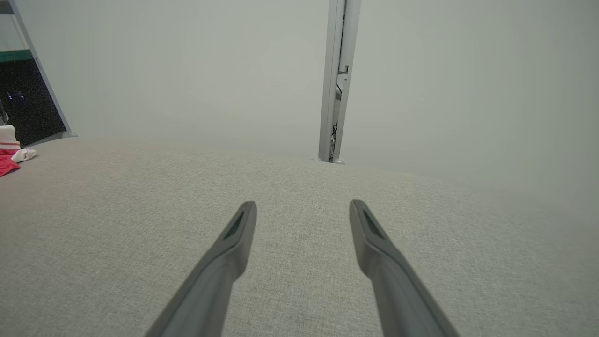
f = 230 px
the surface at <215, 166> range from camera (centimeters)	38
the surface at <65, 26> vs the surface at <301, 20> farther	surface at <65, 26>
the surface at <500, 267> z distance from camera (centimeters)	23
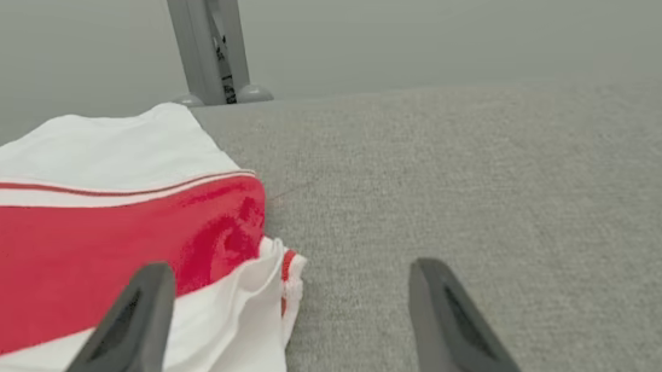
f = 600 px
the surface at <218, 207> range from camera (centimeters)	22
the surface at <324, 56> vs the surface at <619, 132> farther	surface at <324, 56>
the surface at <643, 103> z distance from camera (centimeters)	31
